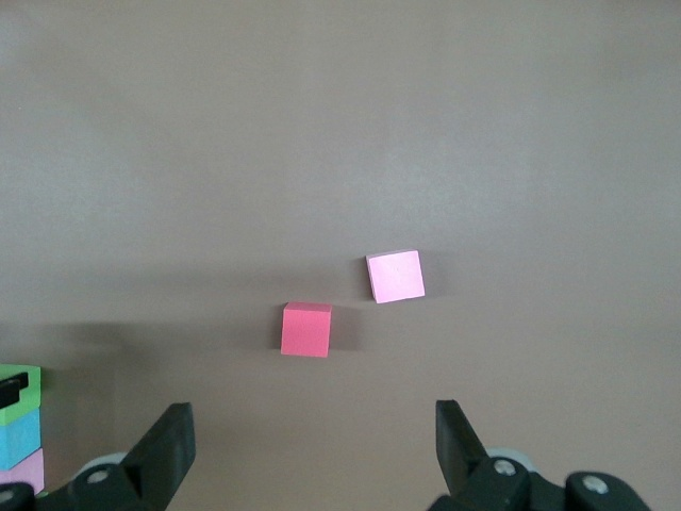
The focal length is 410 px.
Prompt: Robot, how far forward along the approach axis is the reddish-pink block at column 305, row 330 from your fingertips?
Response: 35.7 cm

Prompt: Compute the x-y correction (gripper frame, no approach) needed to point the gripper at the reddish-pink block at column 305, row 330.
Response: 3.3 cm left, 7.6 cm down

